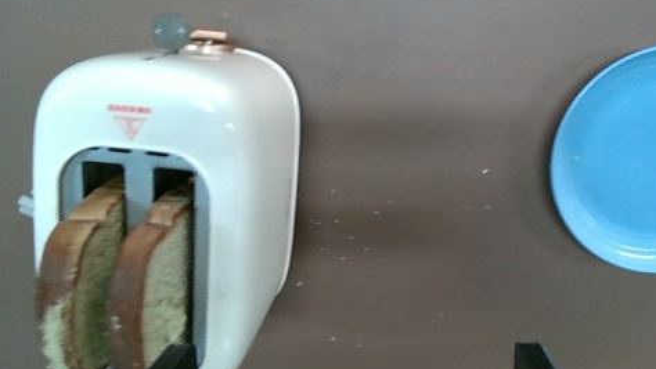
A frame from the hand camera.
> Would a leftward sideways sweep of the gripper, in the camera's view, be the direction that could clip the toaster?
yes
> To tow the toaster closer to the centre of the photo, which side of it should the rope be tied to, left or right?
right
